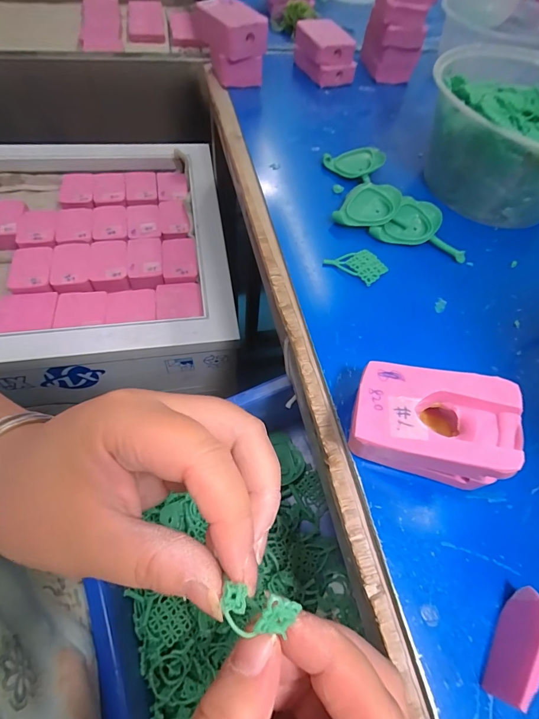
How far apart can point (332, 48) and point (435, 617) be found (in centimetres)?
49.5

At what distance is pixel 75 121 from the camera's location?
0.75 meters

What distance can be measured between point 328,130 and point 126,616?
453 millimetres

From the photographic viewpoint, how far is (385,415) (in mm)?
173

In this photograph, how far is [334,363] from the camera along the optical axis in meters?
0.22

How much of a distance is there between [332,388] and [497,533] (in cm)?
10.8

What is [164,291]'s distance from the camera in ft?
1.55

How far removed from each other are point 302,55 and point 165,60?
35.4 centimetres

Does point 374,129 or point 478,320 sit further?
point 374,129

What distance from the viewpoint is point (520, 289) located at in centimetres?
26.8

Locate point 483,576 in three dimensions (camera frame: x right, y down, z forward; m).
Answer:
(0.100, 0.101, 0.168)

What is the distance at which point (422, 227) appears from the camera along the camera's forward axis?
0.28 metres

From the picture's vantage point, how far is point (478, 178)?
0.28m

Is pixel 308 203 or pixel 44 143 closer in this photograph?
pixel 308 203

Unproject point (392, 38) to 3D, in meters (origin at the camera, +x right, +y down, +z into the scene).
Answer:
(0.131, -0.341, 0.383)

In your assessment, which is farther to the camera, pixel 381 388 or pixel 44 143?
pixel 44 143

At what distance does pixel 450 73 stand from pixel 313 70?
0.17 m

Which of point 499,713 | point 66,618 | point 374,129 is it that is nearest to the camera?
point 499,713

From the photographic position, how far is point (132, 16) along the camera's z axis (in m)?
0.79

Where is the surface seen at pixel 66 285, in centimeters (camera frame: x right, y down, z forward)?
(-25.4, -9.3, 44.9)

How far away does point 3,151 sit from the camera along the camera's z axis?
546mm

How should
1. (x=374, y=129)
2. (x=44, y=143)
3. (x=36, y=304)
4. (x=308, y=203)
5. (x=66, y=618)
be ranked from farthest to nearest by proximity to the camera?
(x=44, y=143) > (x=36, y=304) > (x=374, y=129) > (x=308, y=203) > (x=66, y=618)

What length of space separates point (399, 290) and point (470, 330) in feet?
0.18
